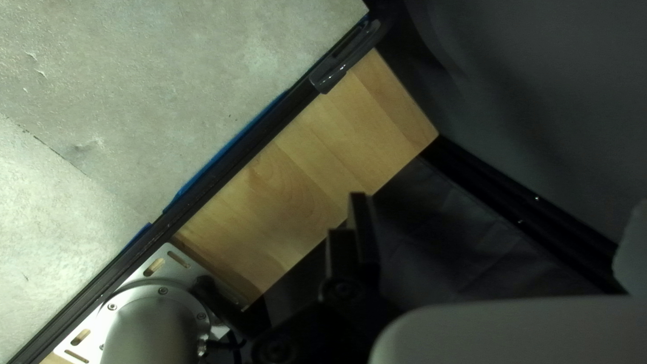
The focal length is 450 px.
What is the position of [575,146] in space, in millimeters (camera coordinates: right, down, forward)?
(244, -35, 454)

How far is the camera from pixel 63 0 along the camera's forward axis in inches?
14.77

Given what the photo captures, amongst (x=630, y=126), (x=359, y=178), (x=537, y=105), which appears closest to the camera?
(x=630, y=126)

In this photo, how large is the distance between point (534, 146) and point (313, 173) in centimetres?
25.7

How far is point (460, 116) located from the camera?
0.675 metres

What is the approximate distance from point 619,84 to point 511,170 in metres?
0.311

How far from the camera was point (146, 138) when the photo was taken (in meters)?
0.433

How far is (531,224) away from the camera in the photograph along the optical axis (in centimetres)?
59.3

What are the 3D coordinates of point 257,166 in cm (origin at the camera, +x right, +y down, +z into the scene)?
(-7.0, -1.6, 47.8)

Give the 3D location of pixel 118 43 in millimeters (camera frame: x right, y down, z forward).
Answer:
(-182, -122, 398)

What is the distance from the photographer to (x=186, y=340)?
17.17 inches

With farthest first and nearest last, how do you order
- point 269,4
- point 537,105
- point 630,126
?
1. point 537,105
2. point 269,4
3. point 630,126

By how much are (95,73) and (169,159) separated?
101mm

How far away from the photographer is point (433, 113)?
76.6cm

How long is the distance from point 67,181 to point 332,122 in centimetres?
27.0

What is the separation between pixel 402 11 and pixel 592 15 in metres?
0.287

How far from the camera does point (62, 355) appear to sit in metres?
0.493

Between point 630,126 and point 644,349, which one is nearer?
point 644,349

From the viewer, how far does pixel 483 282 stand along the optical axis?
0.586 meters

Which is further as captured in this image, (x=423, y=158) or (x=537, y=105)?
(x=423, y=158)

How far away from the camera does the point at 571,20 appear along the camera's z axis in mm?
343

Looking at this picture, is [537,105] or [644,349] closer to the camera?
[644,349]

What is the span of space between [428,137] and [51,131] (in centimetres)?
38.2
